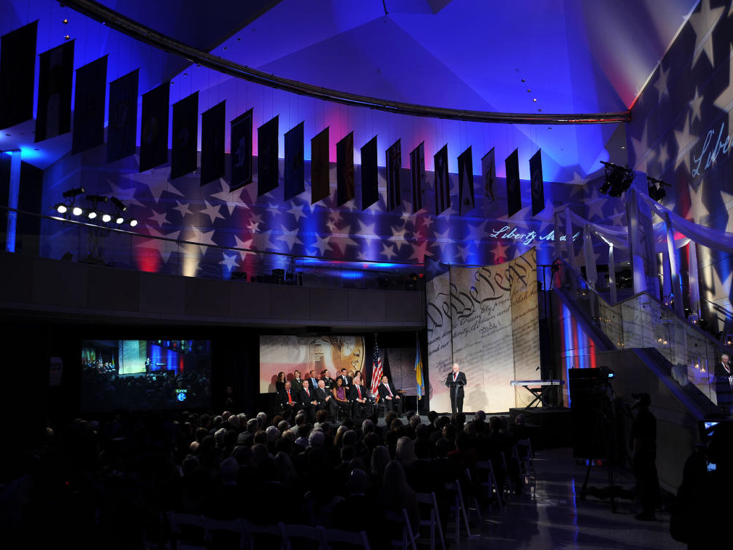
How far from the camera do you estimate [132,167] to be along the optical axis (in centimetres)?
2069

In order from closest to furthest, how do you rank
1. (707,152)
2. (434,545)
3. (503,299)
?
(434,545) < (707,152) < (503,299)

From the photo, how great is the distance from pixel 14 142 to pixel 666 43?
18.8 metres

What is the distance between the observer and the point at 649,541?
650 centimetres

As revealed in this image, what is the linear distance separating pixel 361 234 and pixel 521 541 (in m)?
17.3

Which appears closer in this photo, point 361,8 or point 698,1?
point 698,1

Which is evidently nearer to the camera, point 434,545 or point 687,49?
point 434,545

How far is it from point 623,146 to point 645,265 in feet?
37.1

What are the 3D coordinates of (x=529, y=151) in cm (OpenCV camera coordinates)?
(650, -490, 2512)

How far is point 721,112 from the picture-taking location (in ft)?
47.7

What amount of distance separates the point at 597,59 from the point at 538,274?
7146mm

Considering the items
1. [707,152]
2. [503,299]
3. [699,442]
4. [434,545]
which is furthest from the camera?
[503,299]

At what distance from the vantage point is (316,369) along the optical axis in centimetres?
1969

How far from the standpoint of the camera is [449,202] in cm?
1935

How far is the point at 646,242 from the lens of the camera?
12.6m

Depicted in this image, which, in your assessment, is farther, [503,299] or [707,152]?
[503,299]

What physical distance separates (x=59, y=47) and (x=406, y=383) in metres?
13.7

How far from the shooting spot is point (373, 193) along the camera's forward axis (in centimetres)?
1826

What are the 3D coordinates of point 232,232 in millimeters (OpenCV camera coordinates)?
(-4506, -1421, 21788)

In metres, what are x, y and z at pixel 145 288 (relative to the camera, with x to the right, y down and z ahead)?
(-4.74, 0.30, 13.92)

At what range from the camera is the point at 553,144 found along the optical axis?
81.9 feet

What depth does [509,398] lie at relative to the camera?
17907 millimetres

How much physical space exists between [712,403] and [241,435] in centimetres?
642
